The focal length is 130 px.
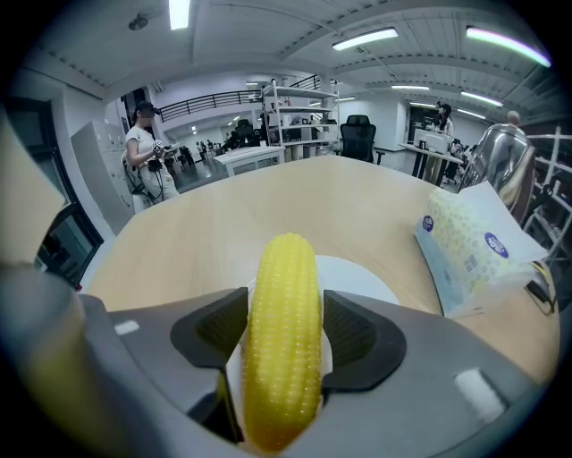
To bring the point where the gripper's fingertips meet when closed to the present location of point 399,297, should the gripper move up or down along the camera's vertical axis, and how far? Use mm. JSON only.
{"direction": "down", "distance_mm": 22}

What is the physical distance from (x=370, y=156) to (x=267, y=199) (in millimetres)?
2014

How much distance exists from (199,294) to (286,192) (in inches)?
10.55

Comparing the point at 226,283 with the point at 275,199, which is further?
the point at 275,199

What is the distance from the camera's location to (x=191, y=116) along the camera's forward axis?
15.463 feet

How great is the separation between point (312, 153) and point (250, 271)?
3.58 metres

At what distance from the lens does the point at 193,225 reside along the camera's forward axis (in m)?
0.26

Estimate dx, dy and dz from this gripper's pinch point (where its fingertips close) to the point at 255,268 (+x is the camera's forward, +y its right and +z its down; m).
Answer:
(0.050, -0.032, 0.003)

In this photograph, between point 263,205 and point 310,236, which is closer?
point 310,236

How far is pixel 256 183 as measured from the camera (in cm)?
40.1

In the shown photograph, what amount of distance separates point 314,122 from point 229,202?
12.117 ft

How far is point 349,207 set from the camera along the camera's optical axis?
9.41 inches

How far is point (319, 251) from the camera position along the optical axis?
16.7 centimetres

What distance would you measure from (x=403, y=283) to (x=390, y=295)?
0.079 ft

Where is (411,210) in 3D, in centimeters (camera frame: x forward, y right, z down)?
(20.9, 24.6, -2.4)

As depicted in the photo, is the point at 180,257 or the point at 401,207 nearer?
the point at 180,257

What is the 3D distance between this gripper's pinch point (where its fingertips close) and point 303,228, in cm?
11.6

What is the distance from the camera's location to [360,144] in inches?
63.06

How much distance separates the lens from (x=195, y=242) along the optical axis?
0.21 meters

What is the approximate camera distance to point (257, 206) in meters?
0.28

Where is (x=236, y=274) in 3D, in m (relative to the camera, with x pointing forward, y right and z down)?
(0.153, -0.062, 0.063)

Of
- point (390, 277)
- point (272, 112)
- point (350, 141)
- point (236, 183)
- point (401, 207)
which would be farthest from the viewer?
point (272, 112)

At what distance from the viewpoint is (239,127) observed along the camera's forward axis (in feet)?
10.56

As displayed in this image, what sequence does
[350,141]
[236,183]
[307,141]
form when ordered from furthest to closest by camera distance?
[307,141], [350,141], [236,183]

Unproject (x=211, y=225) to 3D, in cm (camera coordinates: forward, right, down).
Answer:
(24.6, -15.0, 0.6)

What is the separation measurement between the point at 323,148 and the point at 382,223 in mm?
3711

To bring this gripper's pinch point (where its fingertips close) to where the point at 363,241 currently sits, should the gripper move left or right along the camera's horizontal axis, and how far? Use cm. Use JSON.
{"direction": "right", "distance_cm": 11.2}
